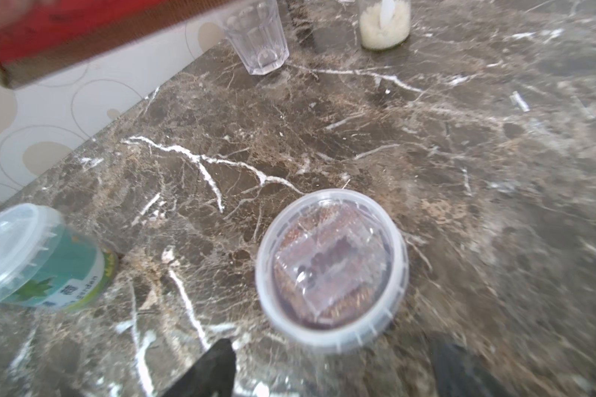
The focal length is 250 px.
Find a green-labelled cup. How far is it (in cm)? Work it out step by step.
Pixel: (43, 259)
Endpoints: (46, 206), (46, 307)
Apparent size = 307 - 206 = 101 px
True size: about 7.1 cm
Depth = focal length * true size / apparent size = 250 * 7.1 / 101 = 17.6 cm
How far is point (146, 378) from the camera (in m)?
0.167
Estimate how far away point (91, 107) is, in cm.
40.8
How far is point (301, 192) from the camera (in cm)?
21.9
